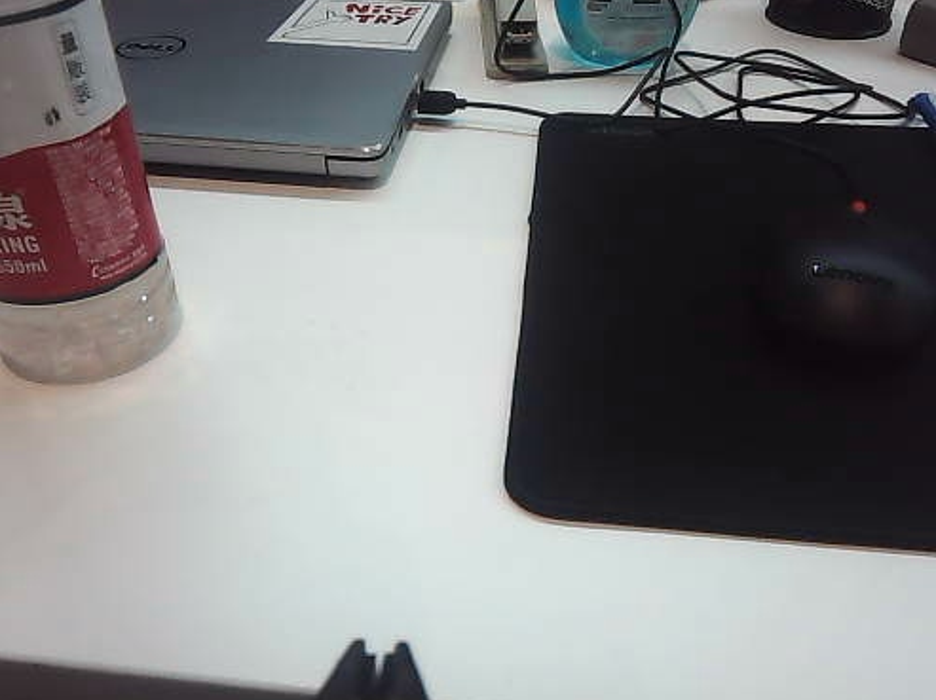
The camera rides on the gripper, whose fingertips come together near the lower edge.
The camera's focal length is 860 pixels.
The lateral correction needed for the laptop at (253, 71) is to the left.
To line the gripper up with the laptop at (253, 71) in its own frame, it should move 12 cm to the left and 4 cm down.
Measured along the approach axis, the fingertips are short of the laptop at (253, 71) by 42 cm.
